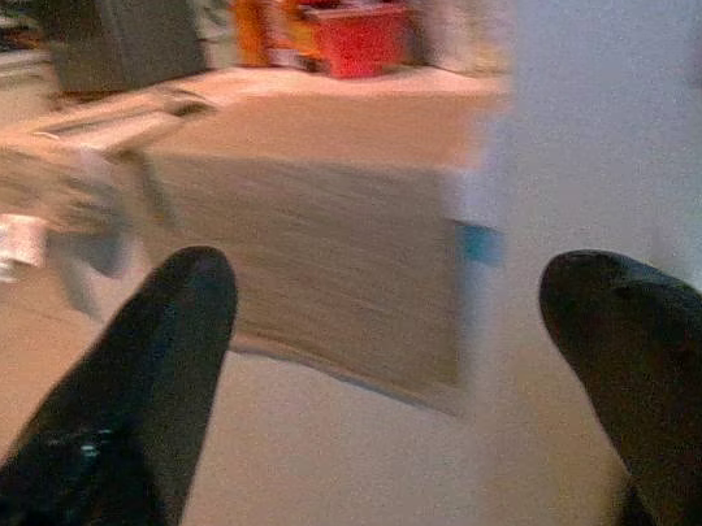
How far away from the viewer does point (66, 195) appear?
450mm

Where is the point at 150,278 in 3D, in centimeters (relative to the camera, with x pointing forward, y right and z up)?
(8.3, -3.2, -0.2)

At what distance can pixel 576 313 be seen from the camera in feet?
0.303

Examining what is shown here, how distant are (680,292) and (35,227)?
1.804ft

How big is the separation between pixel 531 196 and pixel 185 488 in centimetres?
22.2

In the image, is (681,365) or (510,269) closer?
(681,365)

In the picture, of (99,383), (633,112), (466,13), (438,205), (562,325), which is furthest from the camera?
(466,13)

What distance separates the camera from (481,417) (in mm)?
340

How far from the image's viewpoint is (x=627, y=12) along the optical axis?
19.9 cm

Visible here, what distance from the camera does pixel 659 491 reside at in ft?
0.240

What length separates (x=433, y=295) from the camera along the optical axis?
30.4 cm

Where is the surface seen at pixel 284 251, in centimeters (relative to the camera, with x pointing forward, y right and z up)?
(35.2, -4.5, 0.8)

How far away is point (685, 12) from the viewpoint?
0.193 m

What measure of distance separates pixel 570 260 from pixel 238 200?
0.284 m

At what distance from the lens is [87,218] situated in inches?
17.90

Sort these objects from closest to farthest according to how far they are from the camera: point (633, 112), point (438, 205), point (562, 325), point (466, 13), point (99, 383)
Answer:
point (99, 383) < point (562, 325) < point (633, 112) < point (438, 205) < point (466, 13)

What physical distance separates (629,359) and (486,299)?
22.4 cm

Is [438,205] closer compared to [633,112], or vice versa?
[633,112]

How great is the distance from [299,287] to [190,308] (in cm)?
28.4

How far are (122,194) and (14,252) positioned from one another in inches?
8.22

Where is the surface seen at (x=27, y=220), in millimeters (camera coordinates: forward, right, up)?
(496, -307, 41)

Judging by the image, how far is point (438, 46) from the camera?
571 mm
